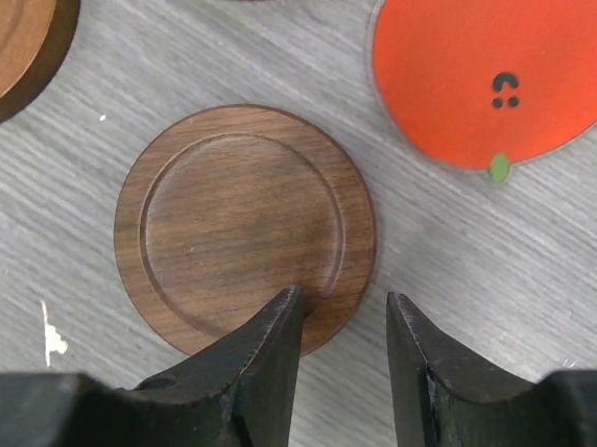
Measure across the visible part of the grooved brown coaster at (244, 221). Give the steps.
Actual size ≈ 8.8 cm
Opposite edges: (115, 229), (374, 229)
Apparent size = 374 - 115 = 259 px
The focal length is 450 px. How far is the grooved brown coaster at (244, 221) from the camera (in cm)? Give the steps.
Depth = focal length × actual size / apparent size = 450 × 8.8 / 259 = 15.3 cm
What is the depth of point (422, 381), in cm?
7.8
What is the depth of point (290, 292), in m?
0.14
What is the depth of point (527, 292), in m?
0.16
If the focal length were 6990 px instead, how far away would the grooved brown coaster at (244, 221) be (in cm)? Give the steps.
Depth = focal length × actual size / apparent size = 6990 × 8.8 / 259 = 237.5 cm
